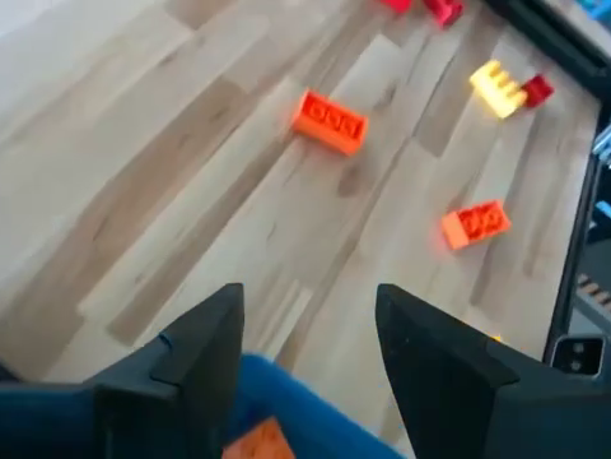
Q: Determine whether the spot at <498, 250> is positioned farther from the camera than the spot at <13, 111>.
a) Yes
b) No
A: a
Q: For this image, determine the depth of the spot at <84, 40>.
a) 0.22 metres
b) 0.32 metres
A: b
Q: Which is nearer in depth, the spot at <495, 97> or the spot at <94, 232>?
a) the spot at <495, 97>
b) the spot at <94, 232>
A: b
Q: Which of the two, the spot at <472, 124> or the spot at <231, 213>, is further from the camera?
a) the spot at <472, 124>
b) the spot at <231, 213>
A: a
